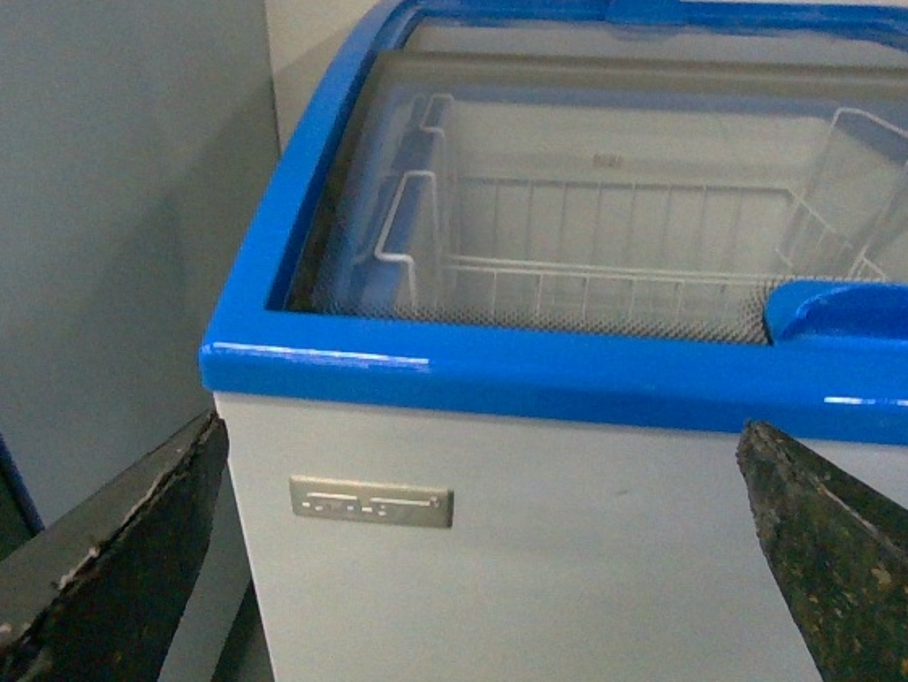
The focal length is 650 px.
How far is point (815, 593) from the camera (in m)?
0.08
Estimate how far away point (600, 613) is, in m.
0.30
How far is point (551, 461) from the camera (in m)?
0.26
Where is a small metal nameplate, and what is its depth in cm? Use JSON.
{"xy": [372, 503], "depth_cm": 28.1}
